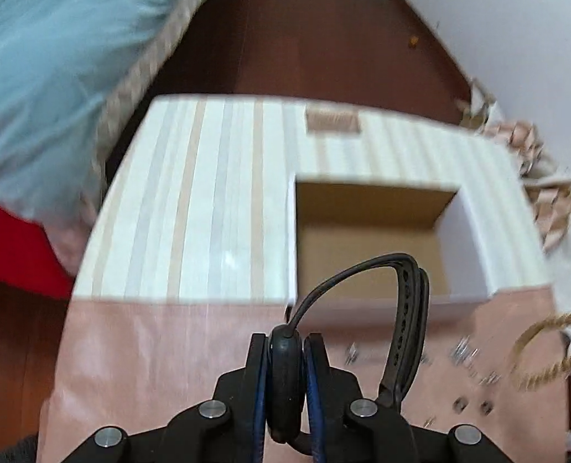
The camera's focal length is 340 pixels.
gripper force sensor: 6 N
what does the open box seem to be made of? cardboard, by the look of it
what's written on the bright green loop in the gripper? the loop in the gripper is black, not bright green, and i can't see any writing on it.
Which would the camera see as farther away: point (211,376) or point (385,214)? point (385,214)
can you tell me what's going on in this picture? a dark gripper is holding a looped black item above a table with an open box and some small shiny pieces on it.
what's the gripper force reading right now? the gripper force sensor reads 6 N.
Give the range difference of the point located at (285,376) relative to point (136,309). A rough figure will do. approx. -206mm
